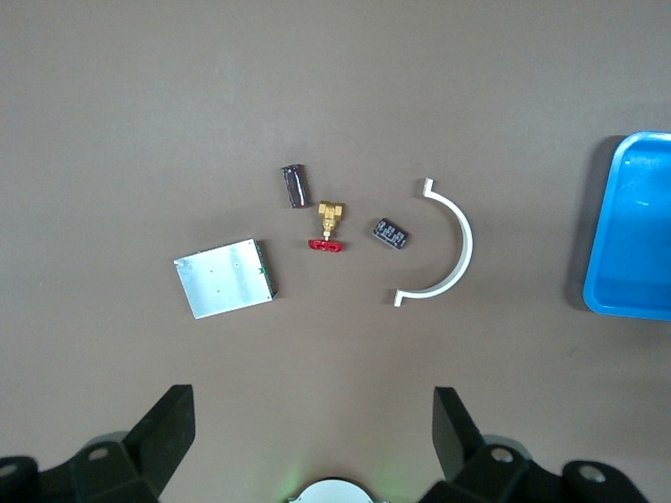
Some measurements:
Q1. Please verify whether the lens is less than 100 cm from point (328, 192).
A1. Yep

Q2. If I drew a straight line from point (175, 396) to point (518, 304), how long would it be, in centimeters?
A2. 60.6 cm

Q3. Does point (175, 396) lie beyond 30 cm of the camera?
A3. Nope

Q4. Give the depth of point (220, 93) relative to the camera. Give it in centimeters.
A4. 59.7 cm

